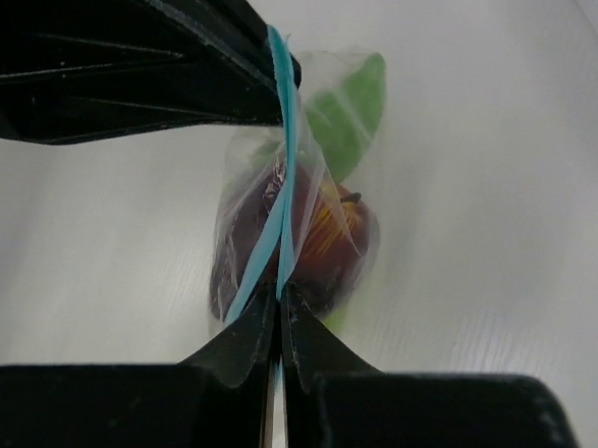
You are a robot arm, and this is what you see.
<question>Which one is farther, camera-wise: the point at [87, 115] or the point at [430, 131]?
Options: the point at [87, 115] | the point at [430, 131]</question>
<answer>the point at [430, 131]</answer>
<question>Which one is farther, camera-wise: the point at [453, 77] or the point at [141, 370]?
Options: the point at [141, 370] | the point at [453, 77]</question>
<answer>the point at [453, 77]</answer>
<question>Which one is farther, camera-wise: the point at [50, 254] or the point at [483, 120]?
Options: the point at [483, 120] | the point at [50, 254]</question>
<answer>the point at [50, 254]</answer>
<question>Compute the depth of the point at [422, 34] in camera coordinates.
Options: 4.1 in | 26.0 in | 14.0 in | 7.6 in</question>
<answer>14.0 in</answer>
